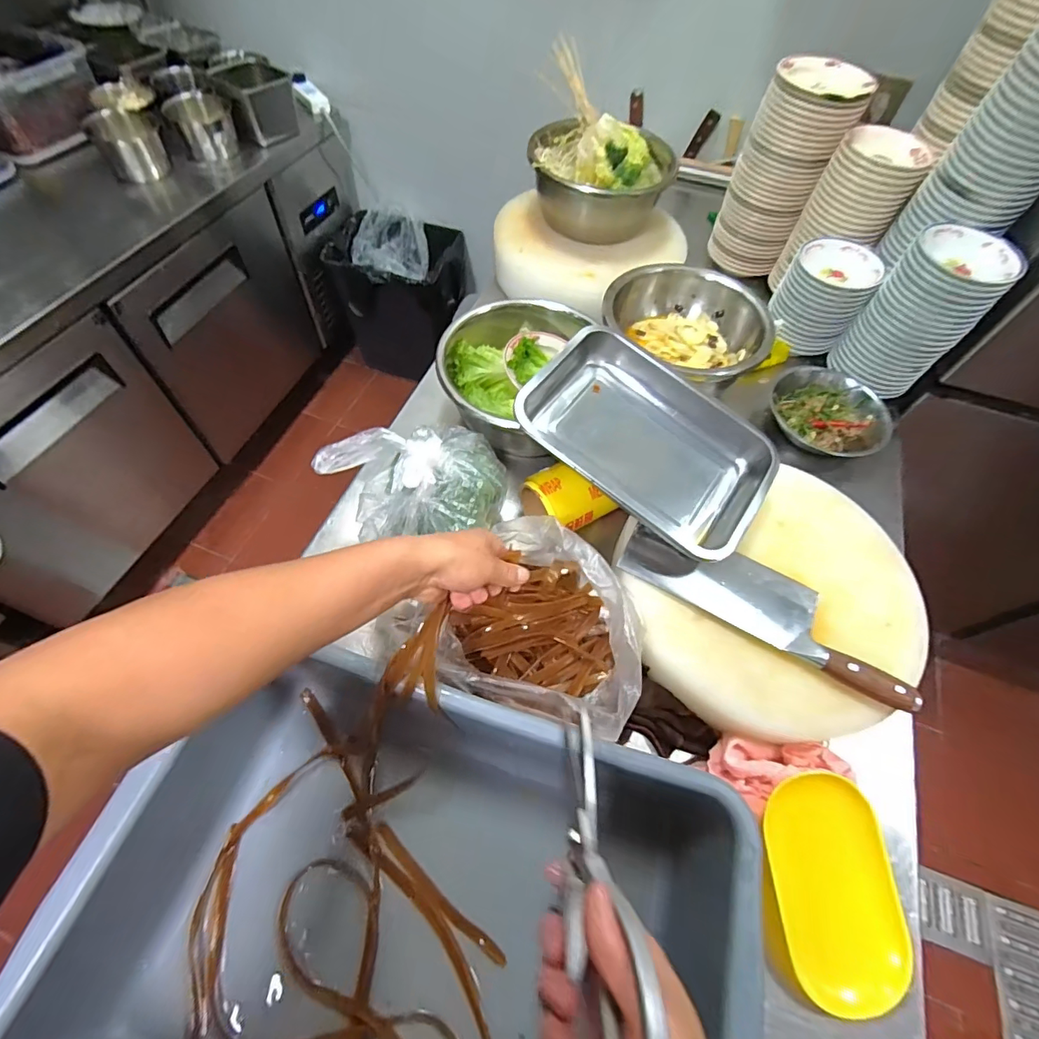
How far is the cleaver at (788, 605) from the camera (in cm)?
58.4
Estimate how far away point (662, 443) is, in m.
0.59
